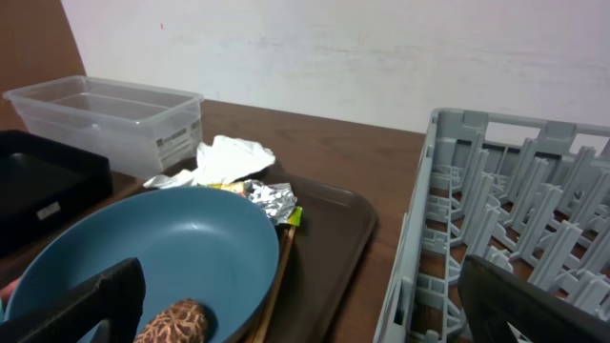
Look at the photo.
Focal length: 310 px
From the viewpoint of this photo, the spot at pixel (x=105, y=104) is 59.5 cm away.
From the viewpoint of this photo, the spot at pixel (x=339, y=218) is 37.3 cm away.
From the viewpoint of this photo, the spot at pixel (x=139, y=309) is 9.0 cm away.
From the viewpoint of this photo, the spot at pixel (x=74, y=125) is 45.1 cm away.
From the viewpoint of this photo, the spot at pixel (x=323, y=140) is 57.0 cm away.
